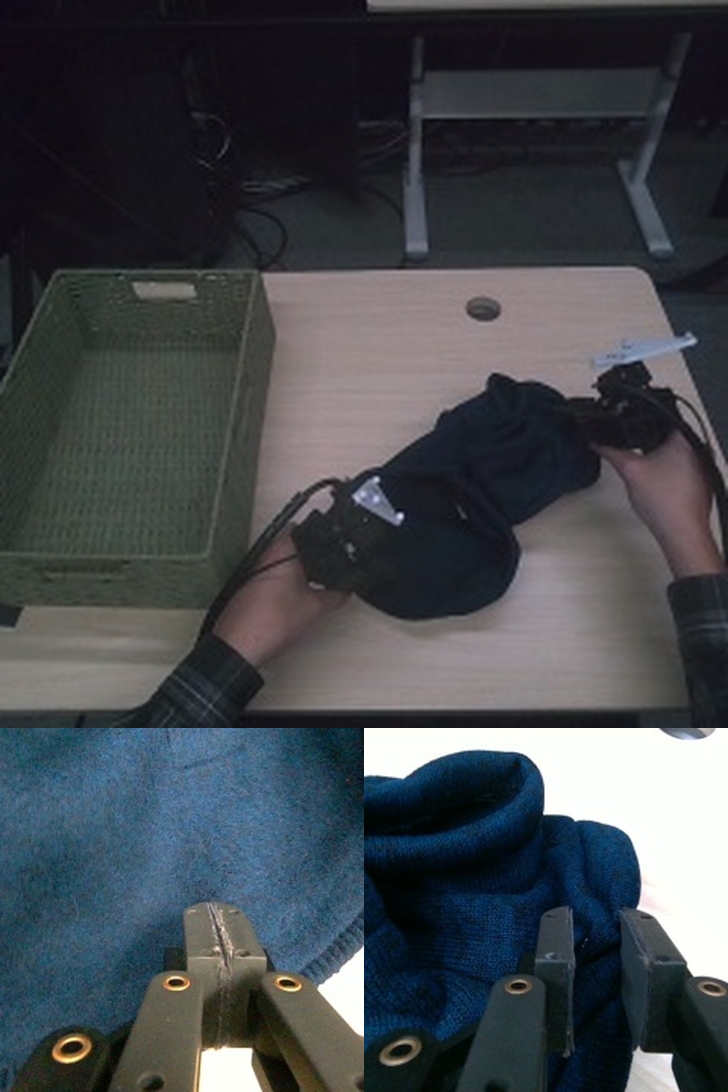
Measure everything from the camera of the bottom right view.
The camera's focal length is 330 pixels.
Is the point at <643, 1019> less than 60 millimeters from the camera? True or false?
false

Of the two, the point at <537, 986> and the point at <393, 889>, which is closest to the camera?
the point at <537, 986>

Which one is less deep in the scene, the point at <710, 783> or the point at <496, 903>?
the point at <496, 903>

